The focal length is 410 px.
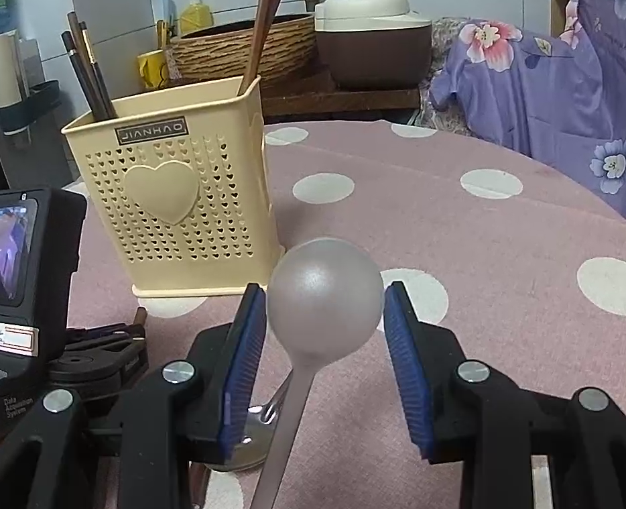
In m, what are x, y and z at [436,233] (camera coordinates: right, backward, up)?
(0.110, -0.357, 0.017)

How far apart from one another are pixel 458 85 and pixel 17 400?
785mm

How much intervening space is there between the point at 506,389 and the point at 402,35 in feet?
2.40

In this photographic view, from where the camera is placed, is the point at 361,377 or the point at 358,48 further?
the point at 358,48

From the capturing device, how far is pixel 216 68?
2.623ft

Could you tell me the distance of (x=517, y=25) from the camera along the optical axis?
3.271ft

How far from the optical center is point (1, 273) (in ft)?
0.47

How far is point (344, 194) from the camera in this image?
435 millimetres

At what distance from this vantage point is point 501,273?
300 mm

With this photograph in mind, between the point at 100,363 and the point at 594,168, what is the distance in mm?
906

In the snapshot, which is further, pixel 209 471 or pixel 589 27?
pixel 589 27

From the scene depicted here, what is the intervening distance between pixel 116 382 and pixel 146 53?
1.19m

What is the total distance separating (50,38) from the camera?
0.80 m

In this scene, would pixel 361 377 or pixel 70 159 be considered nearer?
pixel 361 377

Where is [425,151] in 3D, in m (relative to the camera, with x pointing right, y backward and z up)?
(0.144, -0.499, 0.128)

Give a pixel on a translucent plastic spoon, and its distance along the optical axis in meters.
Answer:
[326,293], 0.115 meters

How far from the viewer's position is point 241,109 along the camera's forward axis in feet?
0.77

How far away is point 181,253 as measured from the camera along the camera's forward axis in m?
0.30
